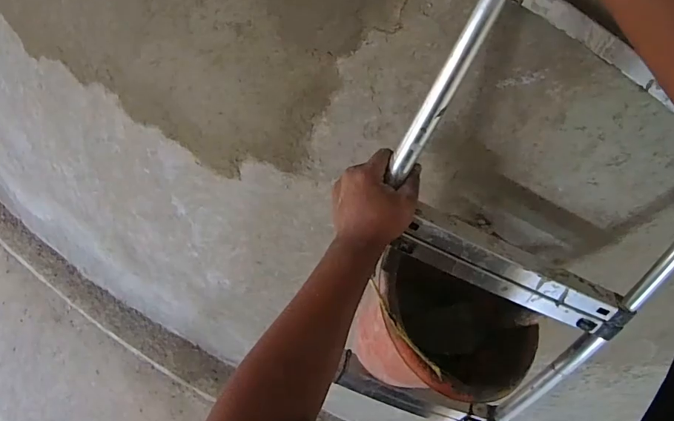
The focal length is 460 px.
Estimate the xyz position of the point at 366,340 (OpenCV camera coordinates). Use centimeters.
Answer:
(4.3, 20.2, 68.4)

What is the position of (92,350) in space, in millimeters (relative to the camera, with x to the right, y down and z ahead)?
(-1421, 876, 2328)

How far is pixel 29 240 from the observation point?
2.41 metres

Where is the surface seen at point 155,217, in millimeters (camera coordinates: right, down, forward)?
(-544, 36, 1305)

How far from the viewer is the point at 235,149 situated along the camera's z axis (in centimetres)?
85.6

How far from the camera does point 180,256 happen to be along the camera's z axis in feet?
4.73

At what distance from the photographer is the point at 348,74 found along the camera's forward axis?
60.4 cm

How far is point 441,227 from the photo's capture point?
21.39 inches

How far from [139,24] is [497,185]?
25.53 inches

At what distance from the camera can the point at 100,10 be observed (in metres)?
0.71

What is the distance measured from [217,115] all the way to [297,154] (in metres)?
0.16

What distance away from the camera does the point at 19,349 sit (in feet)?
7.12

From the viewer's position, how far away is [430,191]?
2.367 feet

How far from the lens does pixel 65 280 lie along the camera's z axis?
2363 millimetres
